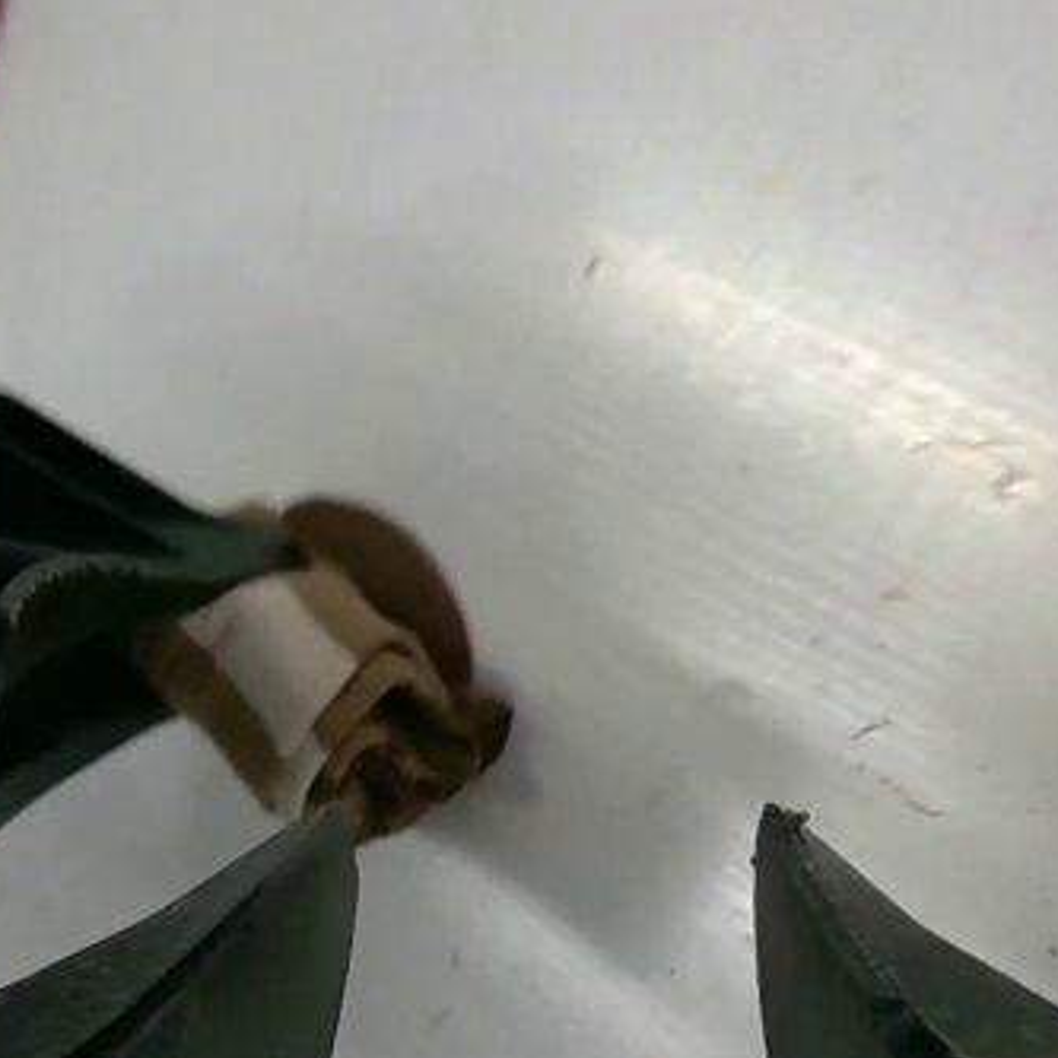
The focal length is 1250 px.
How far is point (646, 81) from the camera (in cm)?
27.9
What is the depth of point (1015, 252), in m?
0.24
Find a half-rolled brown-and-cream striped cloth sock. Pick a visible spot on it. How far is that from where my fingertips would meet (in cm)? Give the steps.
Where the fingertips would meet: pixel (550, 848), depth ~ 14.9 cm
Half-rolled brown-and-cream striped cloth sock: pixel (325, 675), depth ~ 25.0 cm
Ahead = object depth - fingertip depth = 25.0 - 14.9 = 10.1 cm
Right of the fingertips ~ -4.8 cm
Down from the fingertips ~ -2.2 cm
Straight-line distance = sqrt(ahead**2 + right**2 + down**2) = sqrt(10.1**2 + (-4.8)**2 + (-2.2)**2) = 11.4 cm
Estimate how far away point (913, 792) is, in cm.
24.9
